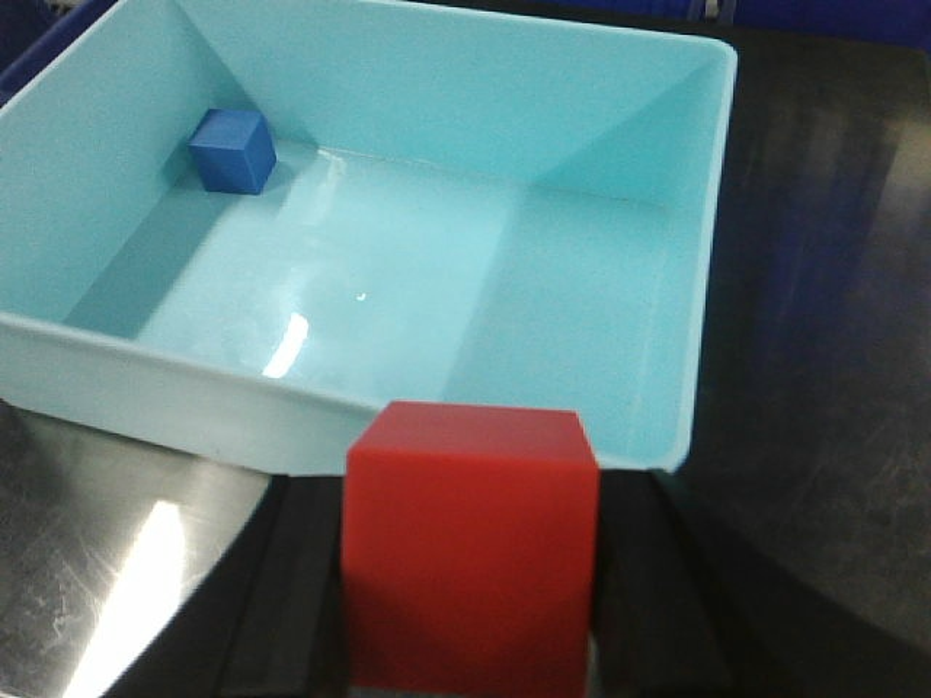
Query: How much distance separates the camera from the small blue block at (233, 153) in centimeters? Number only.
Result: 41.6
Query: As seen in the photo, which lies farther from the camera: the red cube at (470, 544) or the pale turquoise tub at (393, 277)?
Result: pale turquoise tub
Query: how wide the small blue block at (233, 153) is in centimeters? Number only.
Result: 4.9
